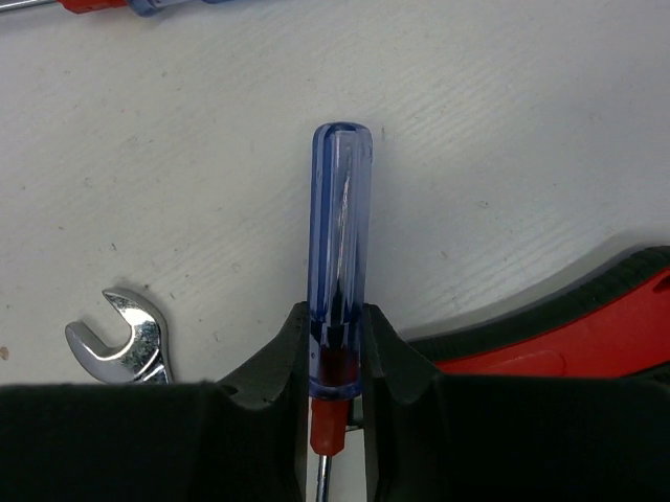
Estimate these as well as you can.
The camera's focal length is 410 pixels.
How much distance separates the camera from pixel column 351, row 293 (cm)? 14.0 centimeters
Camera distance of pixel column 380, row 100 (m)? 0.150 meters
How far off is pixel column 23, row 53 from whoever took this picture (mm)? 154 millimeters
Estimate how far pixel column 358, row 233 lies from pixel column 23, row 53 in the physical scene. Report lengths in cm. 14.5 centimeters
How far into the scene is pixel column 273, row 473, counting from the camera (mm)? 74 millimeters
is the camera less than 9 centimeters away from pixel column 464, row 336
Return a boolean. false
